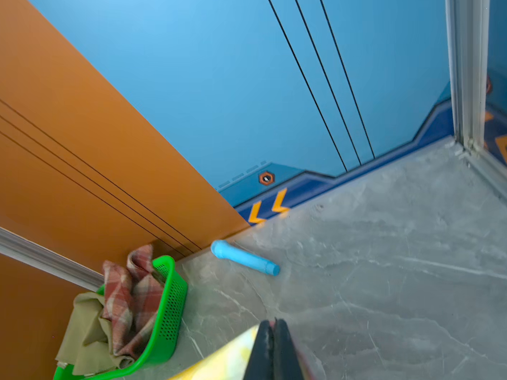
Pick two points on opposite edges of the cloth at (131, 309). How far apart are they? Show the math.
Physical span ≈ 27.5 cm
Endpoints: (131, 357), (133, 251)
Apparent span = √((133 − 131)² + (357 − 251)²) = 106 px
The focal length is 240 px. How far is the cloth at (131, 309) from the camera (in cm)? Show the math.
Distance = focal length × physical span ÷ apparent span = 240 × 27.5 ÷ 106 = 62.3 cm
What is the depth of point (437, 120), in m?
0.545
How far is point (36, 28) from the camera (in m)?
0.397
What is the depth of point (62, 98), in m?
0.472
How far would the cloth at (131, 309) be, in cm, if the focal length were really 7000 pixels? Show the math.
Distance = focal length × physical span ÷ apparent span = 7000 × 27.5 ÷ 106 = 1816.0 cm
